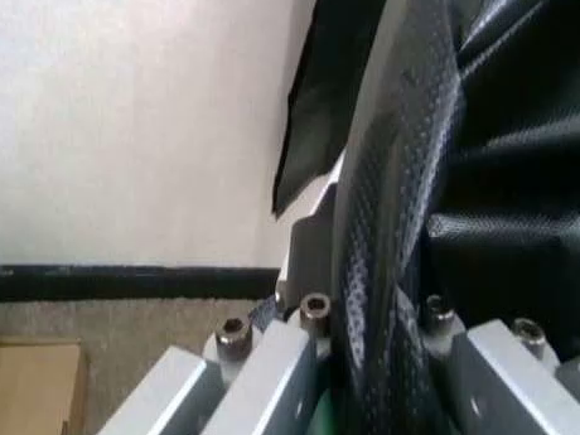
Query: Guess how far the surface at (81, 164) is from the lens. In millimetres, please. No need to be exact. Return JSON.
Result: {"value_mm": 446}
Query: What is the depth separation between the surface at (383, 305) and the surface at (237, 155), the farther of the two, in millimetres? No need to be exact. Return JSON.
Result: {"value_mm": 392}
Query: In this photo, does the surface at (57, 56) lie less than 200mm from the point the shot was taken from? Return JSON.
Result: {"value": false}
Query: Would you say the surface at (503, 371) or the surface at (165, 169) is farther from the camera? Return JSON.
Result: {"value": "surface at (165, 169)"}
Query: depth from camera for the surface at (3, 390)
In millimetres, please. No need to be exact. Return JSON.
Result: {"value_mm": 424}
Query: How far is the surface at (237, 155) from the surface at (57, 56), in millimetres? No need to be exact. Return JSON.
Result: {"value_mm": 189}
